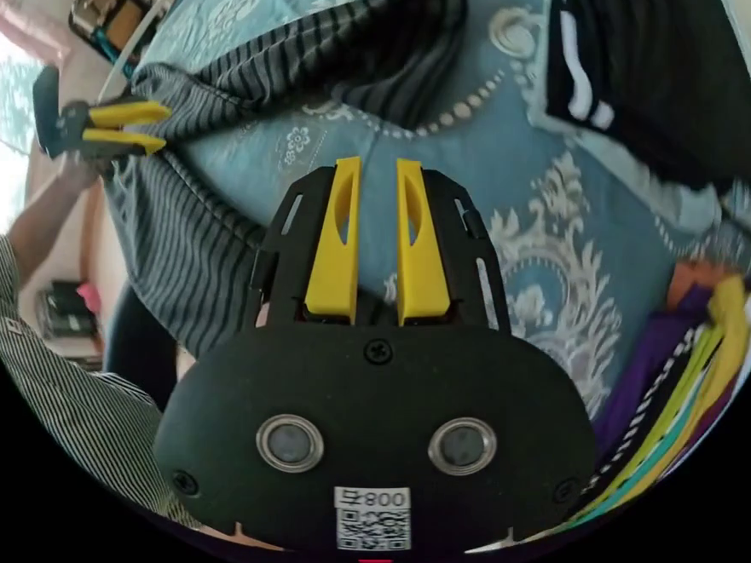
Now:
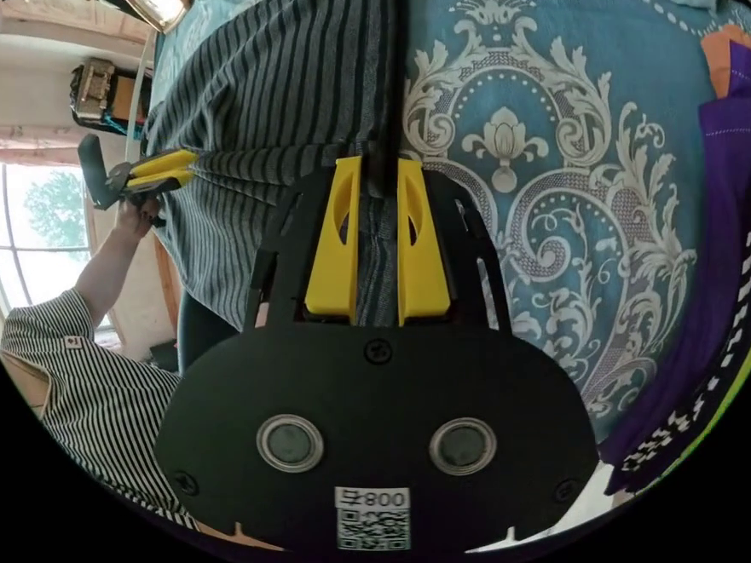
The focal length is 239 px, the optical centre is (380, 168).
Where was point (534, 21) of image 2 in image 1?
[582, 223]
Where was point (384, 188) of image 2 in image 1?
hidden
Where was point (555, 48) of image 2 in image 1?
[586, 250]
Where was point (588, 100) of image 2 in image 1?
[588, 293]
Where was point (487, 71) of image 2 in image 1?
[538, 255]
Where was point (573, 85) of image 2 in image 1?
[584, 281]
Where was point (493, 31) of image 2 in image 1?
[555, 221]
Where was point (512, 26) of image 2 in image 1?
[568, 222]
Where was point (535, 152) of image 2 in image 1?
[543, 319]
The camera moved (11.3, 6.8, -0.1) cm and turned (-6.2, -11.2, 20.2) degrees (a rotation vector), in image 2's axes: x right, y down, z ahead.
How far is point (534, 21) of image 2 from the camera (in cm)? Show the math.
Match in image 1: (582, 223)
Lens distortion: too large to triangulate
Depth ~ 13.5 cm
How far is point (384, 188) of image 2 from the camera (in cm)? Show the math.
Match in image 1: hidden, so can't triangulate
Depth ~ 17.5 cm
